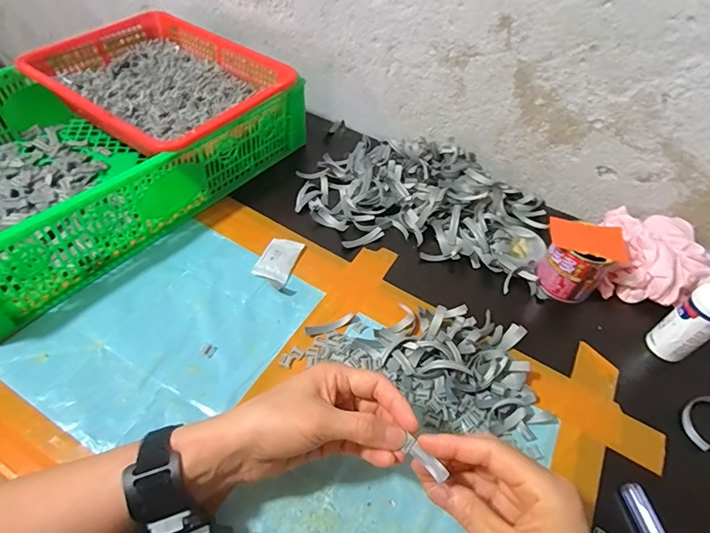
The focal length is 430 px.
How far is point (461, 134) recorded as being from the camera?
61.8cm

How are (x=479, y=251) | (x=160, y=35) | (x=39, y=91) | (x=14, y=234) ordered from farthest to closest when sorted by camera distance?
(x=160, y=35) > (x=39, y=91) > (x=479, y=251) > (x=14, y=234)

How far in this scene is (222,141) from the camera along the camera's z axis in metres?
0.530

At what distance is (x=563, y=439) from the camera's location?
0.388 metres

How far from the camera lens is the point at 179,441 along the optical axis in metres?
0.289

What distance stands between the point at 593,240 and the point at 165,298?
459 millimetres

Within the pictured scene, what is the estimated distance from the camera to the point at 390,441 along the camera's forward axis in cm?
29.2

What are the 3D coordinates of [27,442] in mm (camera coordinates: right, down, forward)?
(-265, 143, 350)

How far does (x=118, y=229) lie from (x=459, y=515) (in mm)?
434

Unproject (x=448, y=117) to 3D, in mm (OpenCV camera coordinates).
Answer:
(133, -212, 613)

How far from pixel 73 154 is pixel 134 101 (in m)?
0.111

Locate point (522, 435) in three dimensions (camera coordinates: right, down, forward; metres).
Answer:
(0.154, 0.154, 0.388)

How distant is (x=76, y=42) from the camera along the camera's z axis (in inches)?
23.78

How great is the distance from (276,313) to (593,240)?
0.347 metres

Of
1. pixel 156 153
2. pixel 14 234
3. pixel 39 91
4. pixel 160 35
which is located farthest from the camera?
pixel 160 35

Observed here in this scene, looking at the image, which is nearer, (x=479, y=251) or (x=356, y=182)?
(x=479, y=251)

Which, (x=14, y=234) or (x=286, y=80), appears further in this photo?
(x=286, y=80)

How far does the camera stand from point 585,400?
41.0 cm

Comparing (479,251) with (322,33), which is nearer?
(479,251)

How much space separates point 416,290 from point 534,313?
15.9cm

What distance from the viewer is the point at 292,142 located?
0.651 metres

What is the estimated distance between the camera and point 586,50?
1.573 feet

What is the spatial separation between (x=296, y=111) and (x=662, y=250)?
501 millimetres
